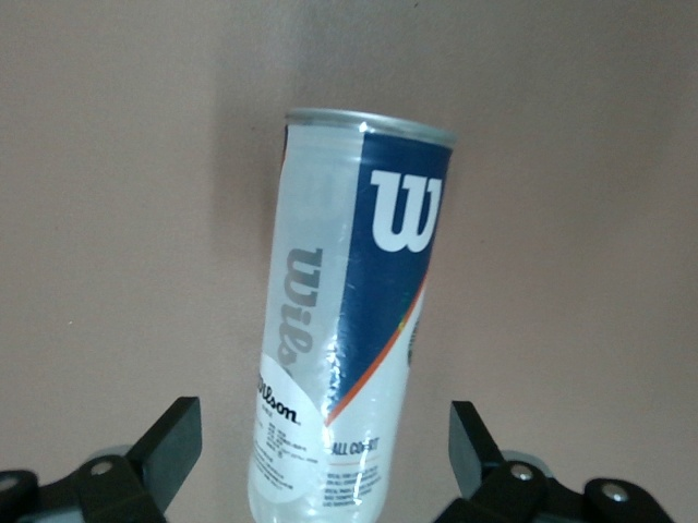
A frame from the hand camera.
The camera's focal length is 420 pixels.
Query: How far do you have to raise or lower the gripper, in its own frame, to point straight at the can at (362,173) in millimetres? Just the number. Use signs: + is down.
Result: -97
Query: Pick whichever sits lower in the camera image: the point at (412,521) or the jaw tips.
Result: the point at (412,521)
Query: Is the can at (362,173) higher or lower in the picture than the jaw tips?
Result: higher
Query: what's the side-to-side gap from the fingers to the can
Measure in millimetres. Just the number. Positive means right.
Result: 14
